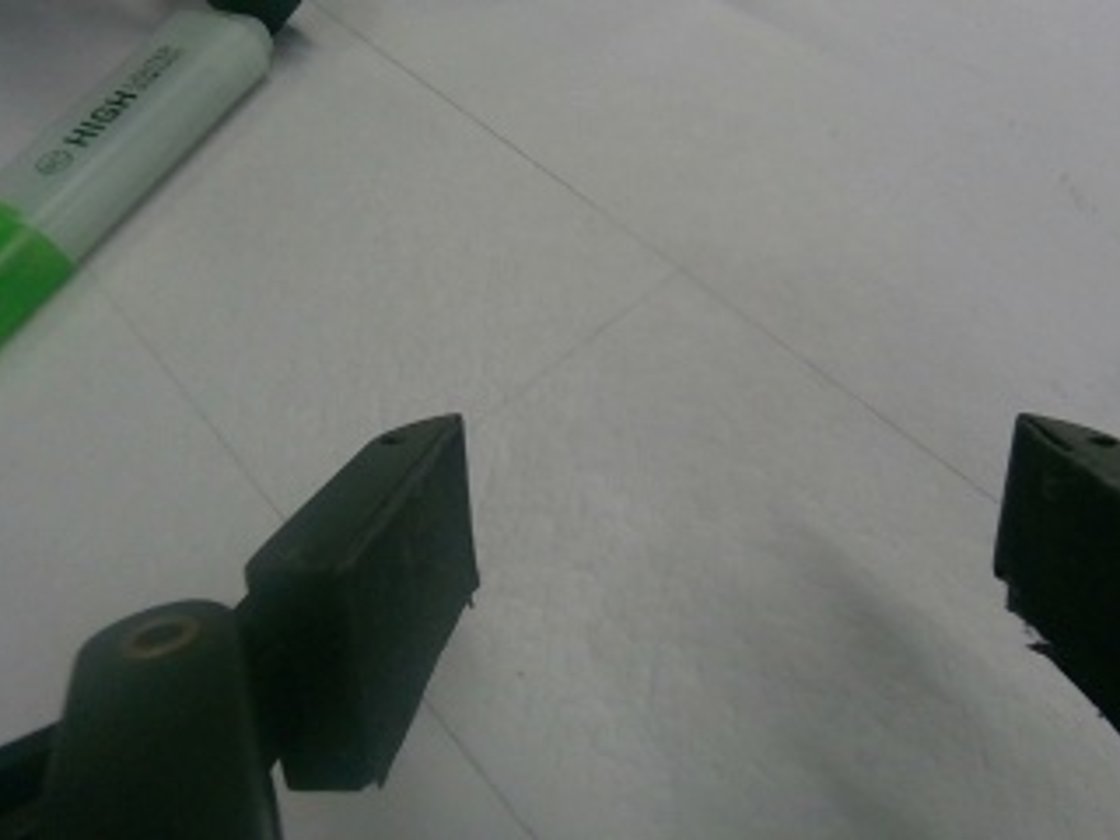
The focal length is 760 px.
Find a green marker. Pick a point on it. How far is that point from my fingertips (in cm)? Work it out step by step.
Where the fingertips would meet: at (727, 463), depth ≈ 11.2 cm
Green marker: at (12, 239), depth ≈ 15.3 cm
Ahead = object depth - fingertip depth = 15.3 - 11.2 = 4.1 cm
Right of the fingertips ≈ -14.2 cm
Down from the fingertips ≈ -4.3 cm
Distance = √(ahead² + right² + down²) = √(4.1² + (-14.2)² + (-4.3)²) = 15.4 cm
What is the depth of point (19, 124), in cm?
19.4
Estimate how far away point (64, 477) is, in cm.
14.0
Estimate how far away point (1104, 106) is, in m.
0.20
